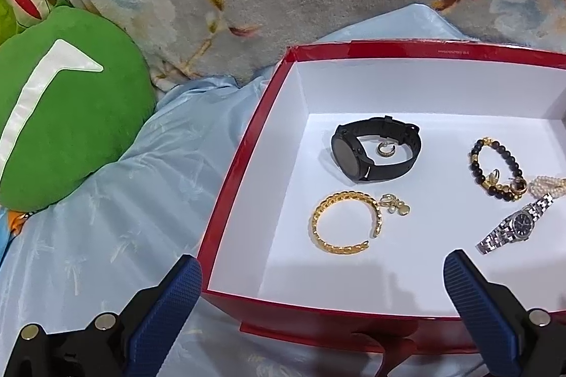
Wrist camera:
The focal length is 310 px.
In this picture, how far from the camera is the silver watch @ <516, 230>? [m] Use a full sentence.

The range from the camera to the silver watch @ <516, 230> is 0.220 m.

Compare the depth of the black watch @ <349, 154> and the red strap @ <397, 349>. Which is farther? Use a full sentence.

When the black watch @ <349, 154> and the red strap @ <397, 349> are compared by camera distance, the farther is the black watch.

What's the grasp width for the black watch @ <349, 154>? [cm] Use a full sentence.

The span of the black watch @ <349, 154> from edge to edge is 8.4 cm.

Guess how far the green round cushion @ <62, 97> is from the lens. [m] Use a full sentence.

From the lens, the green round cushion @ <62, 97> is about 0.319 m away.

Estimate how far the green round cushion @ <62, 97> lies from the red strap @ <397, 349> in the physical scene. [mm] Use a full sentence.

The direct distance between the red strap @ <397, 349> and the green round cushion @ <62, 97> works out to 480 mm.

